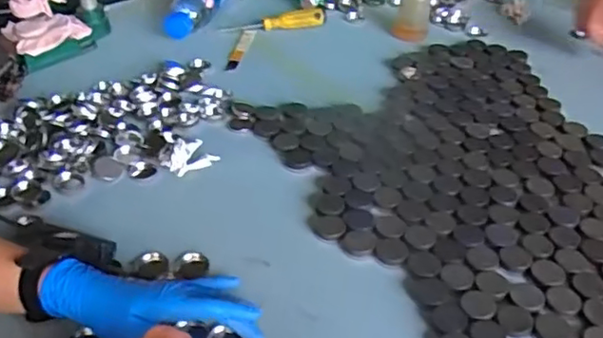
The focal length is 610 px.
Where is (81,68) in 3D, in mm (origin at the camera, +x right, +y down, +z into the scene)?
(-357, -163, 994)

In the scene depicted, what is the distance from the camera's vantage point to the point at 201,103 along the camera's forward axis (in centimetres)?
87.8

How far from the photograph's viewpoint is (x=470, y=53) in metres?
0.999

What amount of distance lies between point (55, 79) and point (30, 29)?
0.100m

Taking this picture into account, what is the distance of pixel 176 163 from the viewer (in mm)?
752

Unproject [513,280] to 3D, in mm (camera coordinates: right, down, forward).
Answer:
(215, 114, 623)

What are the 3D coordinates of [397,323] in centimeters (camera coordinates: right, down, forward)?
(9.1, 14.8, 58.3)

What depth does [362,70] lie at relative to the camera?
969 millimetres

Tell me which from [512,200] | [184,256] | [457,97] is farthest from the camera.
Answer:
[457,97]

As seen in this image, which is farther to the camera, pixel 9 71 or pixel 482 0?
pixel 482 0

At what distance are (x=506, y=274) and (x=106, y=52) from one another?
0.739 m

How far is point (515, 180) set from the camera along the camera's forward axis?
744mm

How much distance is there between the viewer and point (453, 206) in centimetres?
70.5

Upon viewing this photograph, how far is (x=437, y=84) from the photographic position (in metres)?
0.925

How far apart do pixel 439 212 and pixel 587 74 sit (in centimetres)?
45.3

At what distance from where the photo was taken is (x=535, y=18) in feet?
3.600

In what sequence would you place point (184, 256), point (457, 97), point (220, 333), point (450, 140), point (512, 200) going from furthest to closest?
point (457, 97) → point (450, 140) → point (512, 200) → point (184, 256) → point (220, 333)

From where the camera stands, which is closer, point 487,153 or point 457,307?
point 457,307

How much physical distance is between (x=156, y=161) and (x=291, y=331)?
307 mm

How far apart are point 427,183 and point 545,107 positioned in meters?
0.258

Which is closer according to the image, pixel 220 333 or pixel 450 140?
pixel 220 333

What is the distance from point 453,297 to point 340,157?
25.2cm

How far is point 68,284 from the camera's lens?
0.545 m
